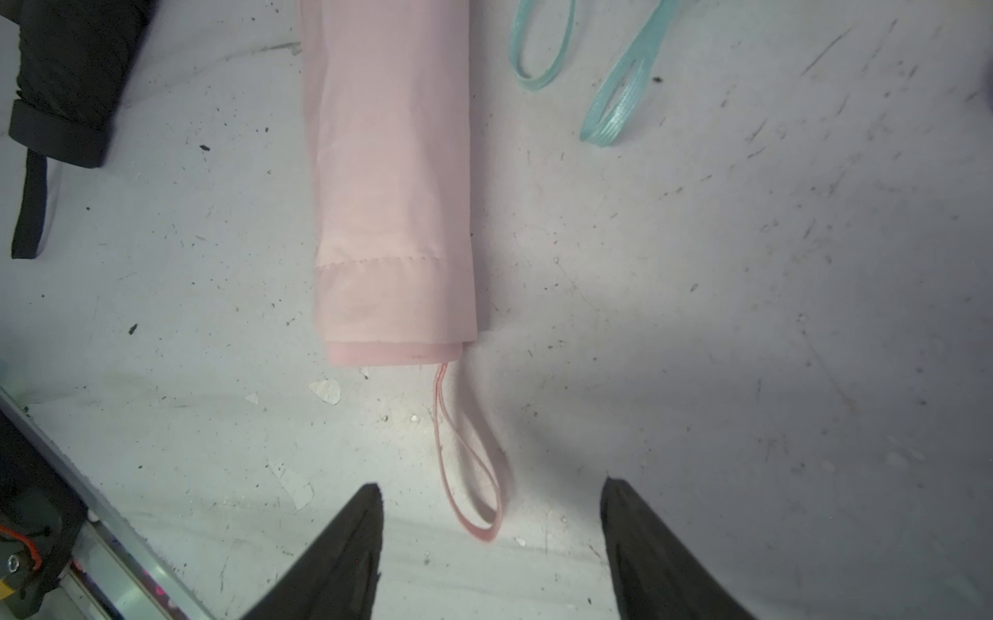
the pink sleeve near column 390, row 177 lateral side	left
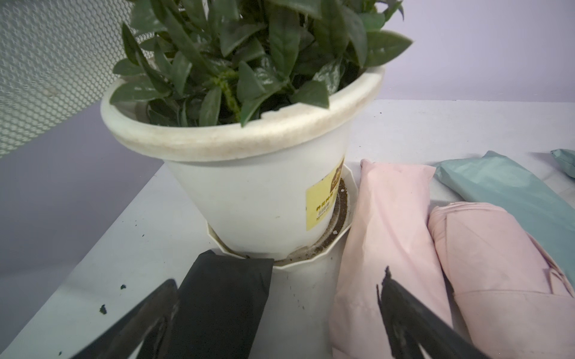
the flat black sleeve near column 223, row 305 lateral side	left
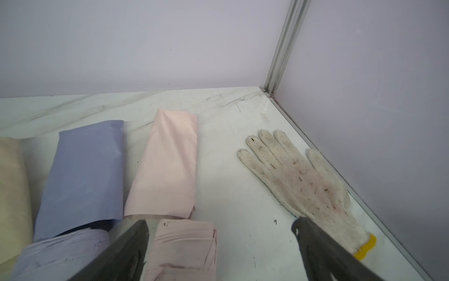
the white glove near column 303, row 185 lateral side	right
